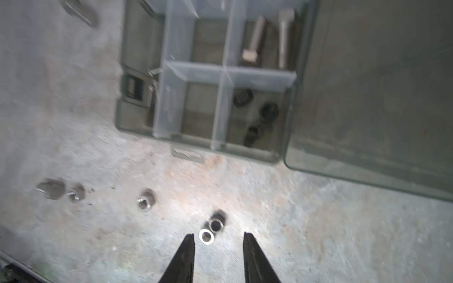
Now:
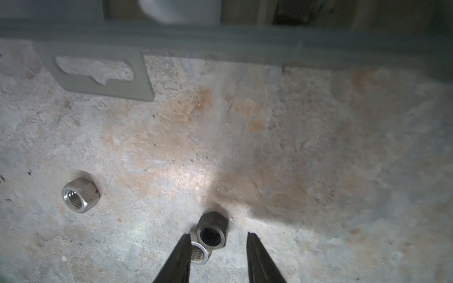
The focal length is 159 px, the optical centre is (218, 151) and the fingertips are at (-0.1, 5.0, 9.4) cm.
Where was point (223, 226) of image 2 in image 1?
[222, 221]
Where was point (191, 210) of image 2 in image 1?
[206, 213]
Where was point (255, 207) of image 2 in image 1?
[239, 211]
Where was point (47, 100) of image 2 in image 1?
[140, 151]
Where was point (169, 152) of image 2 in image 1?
[199, 181]
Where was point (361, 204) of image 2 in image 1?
[285, 211]
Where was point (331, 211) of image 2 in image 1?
[272, 214]
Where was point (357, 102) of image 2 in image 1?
[277, 167]
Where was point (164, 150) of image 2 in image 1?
[196, 180]
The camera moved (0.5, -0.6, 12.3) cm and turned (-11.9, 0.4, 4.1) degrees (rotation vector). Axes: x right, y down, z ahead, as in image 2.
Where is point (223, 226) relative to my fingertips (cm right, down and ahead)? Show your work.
Same point in image 1: (222, 221)
Lens distortion: small, but non-square pixels can throw off triangulation
Depth by eye: about 10.9 cm
Right of the camera: about 0.3 cm
Down from the camera: about 4.8 cm
Offset = (right, down, depth) - fingertips = (0.3, 4.8, 10.9) - (-0.1, 5.0, 9.4) = (0.4, -0.2, 1.5) cm
If I closed now, would that point be between the fingertips? maybe
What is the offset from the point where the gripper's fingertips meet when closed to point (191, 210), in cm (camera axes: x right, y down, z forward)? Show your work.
Same point in image 1: (206, 213)
Lens distortion: small, but non-square pixels can throw off triangulation
Depth by eye: about 12.0 cm
Right of the camera: about -2.1 cm
Down from the camera: about 4.1 cm
Offset = (right, down, depth) - fingertips = (-2.1, 4.1, 12.0) - (-0.1, 5.0, 9.4) = (-2.0, -0.9, 2.6) cm
If I closed now, would that point be between the fingertips? no
